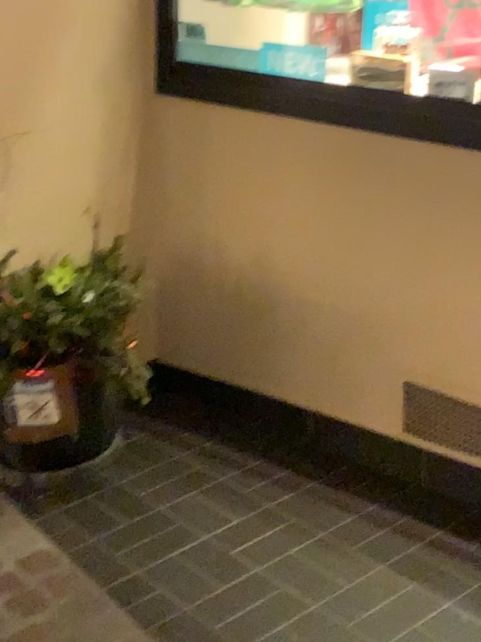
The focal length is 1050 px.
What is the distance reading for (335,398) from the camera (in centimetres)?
296

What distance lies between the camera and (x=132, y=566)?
258 cm

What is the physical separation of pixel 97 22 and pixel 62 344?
0.98m

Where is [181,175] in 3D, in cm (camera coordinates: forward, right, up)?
(316, -18, 44)

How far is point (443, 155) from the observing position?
8.14 ft

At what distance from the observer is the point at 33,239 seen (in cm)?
320

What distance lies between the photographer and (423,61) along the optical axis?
301cm

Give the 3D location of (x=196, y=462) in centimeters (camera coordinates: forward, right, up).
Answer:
(303, -12, -39)

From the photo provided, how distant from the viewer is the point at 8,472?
3013mm

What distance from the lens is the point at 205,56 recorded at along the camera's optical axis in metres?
3.20

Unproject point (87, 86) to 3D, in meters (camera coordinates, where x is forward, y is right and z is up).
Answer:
(3.15, -0.46, 0.71)

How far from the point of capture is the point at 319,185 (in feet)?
9.13

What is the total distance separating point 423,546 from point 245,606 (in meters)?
0.45

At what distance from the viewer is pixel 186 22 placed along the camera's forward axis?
3.24 m
